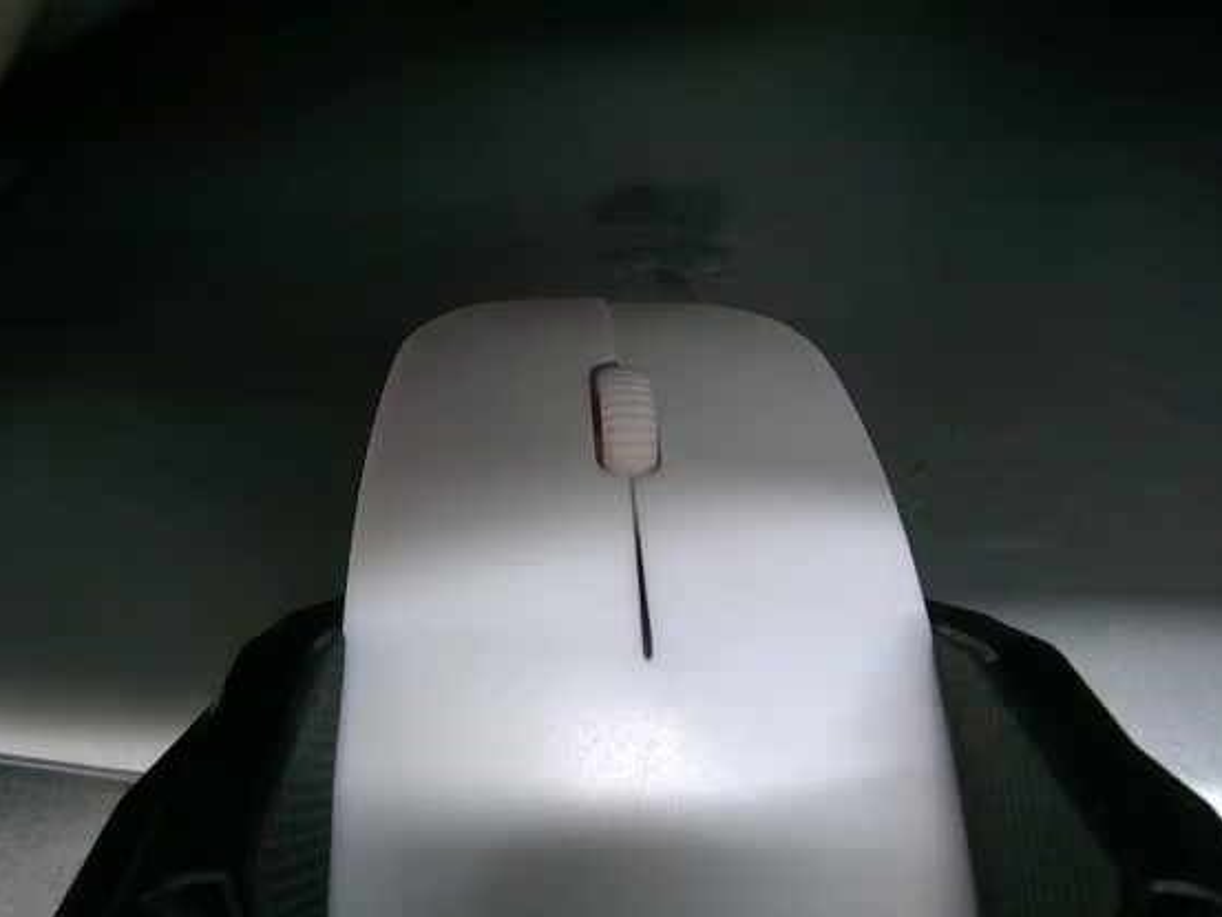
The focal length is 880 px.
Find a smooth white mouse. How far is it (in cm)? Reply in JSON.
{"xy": [683, 849], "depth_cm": 7.4}
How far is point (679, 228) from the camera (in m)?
0.17
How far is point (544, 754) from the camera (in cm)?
7.7
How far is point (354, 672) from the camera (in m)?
0.08
